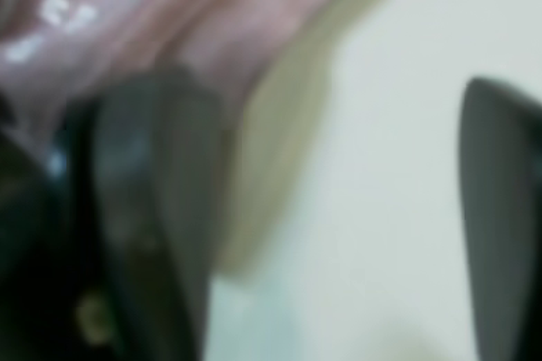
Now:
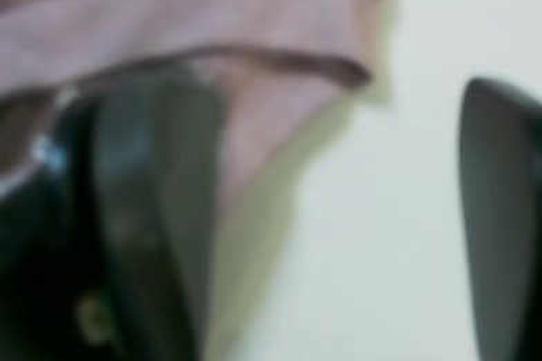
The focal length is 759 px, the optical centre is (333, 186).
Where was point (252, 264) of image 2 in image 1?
[287, 144]
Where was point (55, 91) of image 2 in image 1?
out of view
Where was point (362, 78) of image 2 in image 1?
out of view
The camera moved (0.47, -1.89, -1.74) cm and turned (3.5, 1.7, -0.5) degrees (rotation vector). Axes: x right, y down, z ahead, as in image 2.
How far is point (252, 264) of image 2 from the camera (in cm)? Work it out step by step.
Match in image 1: (287, 144)
Lens distortion: small
Corrected for the turn = (287, 144) rotated by (-3.5, -1.7, 0.5) degrees = (265, 190)
Disparity in y = 190 - 264 = -74 px
Pixels from centre = 190 - 186 = 4 px
Depth = (focal length * move down - pixels from centre * move ahead) / disparity = (759 * (-1.89) - 4 * (-1.74)) / (-74) = (-1434.51 - (-6.96)) / (-74) = -1427.55 / (-74) = 19.3 cm
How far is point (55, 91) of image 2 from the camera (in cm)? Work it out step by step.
Match in image 1: out of view, so can't triangulate
Estimated depth ≈ 17.3 cm
